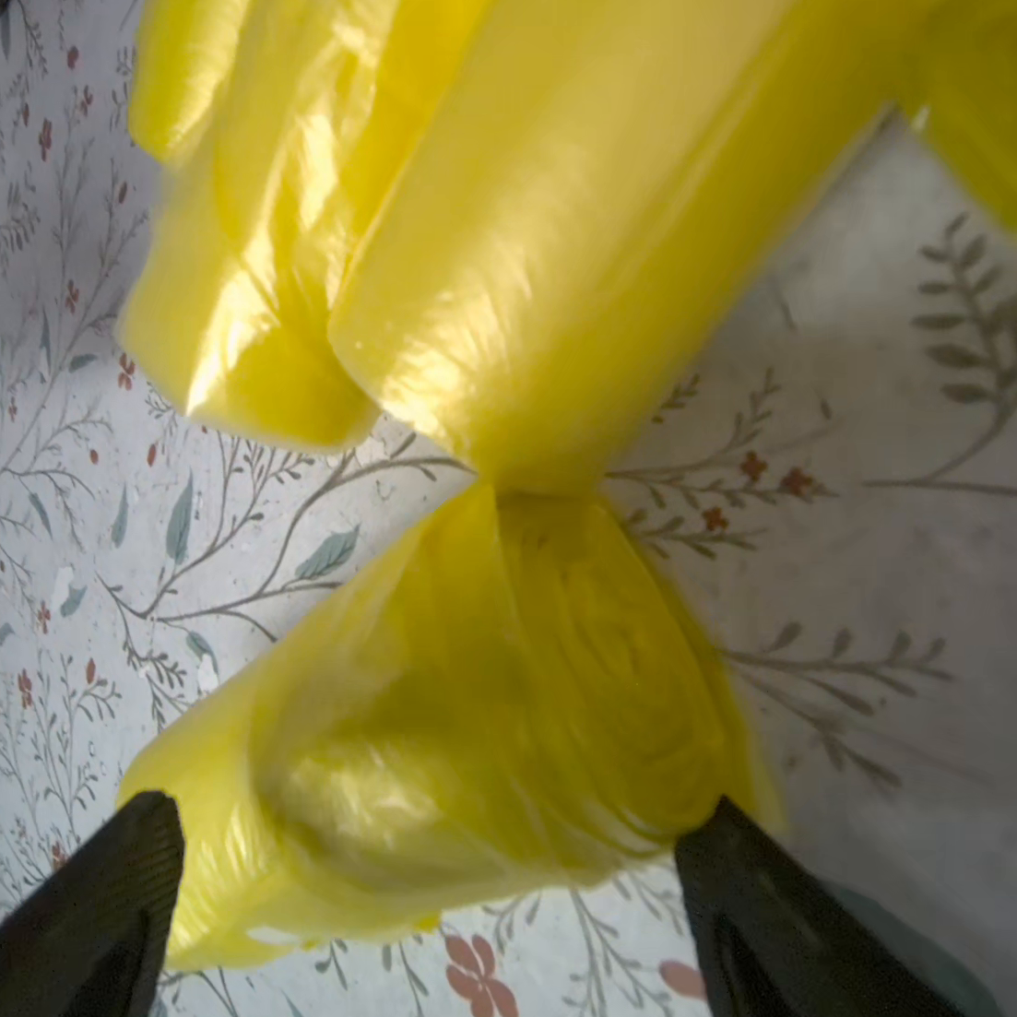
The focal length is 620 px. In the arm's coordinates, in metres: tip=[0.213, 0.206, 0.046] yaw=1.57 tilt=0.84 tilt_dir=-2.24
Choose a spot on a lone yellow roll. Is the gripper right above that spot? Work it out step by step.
Lone yellow roll: pixel (459, 731)
Where the gripper would land: (431, 831)
Offset right in the picture ~ 0.007 m
Offset up in the picture ~ 0.017 m
Picture right, in the arm's axes = (cos(yaw), sin(yaw)) = (cos(1.57), sin(1.57)) = (0.001, 1.000)
Picture up, in the arm's axes = (-sin(yaw), cos(yaw)) = (-1.000, 0.001)
Move = offset right * picture right + offset up * picture up = 0.007 * (0.001, 1.000) + 0.017 * (-1.000, 0.001) = (-0.017, 0.007) m
Goal = tip + move = (0.213, 0.206) + (-0.017, 0.007) = (0.196, 0.213) m
Distance to move = sqrt((-0.017)**2 + 0.007**2) = 0.018 m
Lined up (within 0.02 m)? 0.018 < 0.02, so yes
